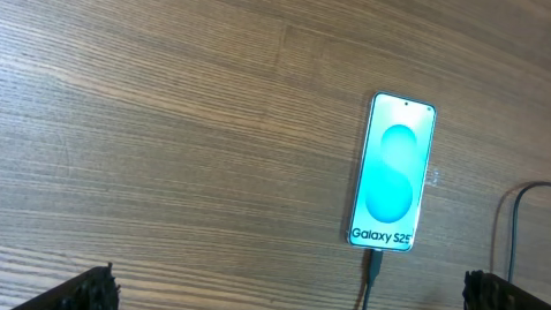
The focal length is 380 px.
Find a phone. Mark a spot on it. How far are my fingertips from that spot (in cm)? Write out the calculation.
Where the fingertips would meet: at (294, 290), depth ≈ 9.5 cm
Phone: at (385, 213), depth ≈ 35.6 cm
Forward = object depth − fingertip depth = 35.6 − 9.5 = 26.1 cm
Right of the fingertips ≈ 8.4 cm
Down from the fingertips ≈ 1.9 cm
Straight-line distance = √(forward² + right² + down²) = √(26.1² + 8.4² + 1.9²) = 27.5 cm
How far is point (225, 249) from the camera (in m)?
0.320
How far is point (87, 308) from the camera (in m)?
0.082
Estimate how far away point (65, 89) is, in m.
0.278
